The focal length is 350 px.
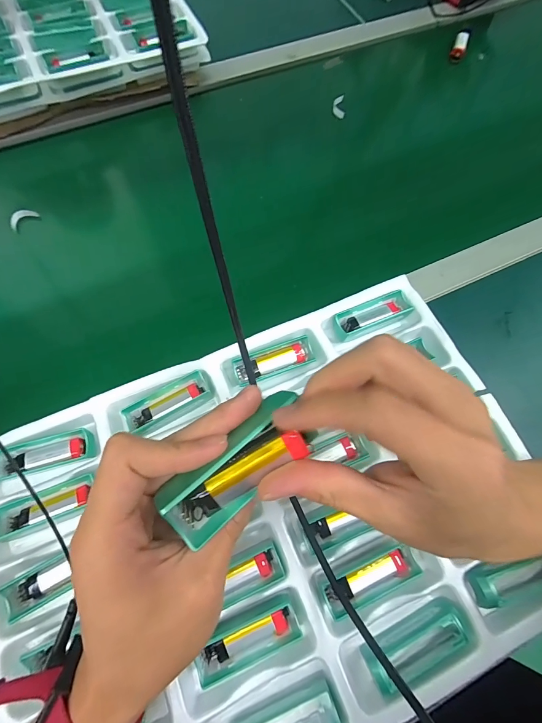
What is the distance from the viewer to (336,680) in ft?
0.822

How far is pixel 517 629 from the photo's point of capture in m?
0.263

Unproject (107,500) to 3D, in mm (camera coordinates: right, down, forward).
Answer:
(-63, 54, 135)

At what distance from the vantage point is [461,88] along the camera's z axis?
74.8cm

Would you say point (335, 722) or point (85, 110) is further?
point (85, 110)

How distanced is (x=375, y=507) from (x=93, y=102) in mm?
614

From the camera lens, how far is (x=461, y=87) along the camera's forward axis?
74.6 centimetres

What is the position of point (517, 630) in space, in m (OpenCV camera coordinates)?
(0.185, 0.203, 0.262)

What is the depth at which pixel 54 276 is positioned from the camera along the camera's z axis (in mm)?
720

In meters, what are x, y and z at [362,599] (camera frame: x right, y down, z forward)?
(0.071, 0.183, 0.268)

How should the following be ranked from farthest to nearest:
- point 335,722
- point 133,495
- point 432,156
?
point 432,156, point 335,722, point 133,495

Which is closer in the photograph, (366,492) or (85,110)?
(366,492)

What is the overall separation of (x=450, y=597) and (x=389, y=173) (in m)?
1.005

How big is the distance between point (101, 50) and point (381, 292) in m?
0.483

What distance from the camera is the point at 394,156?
93.1 cm

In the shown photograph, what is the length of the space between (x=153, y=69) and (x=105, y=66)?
0.063 m

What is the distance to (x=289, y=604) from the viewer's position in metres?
0.269

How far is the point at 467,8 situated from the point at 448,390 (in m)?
0.737

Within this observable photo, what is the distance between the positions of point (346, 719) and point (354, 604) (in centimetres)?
6.8

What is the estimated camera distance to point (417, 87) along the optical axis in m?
0.793

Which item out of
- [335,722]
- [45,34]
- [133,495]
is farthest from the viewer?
[45,34]

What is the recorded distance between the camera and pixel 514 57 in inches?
42.55
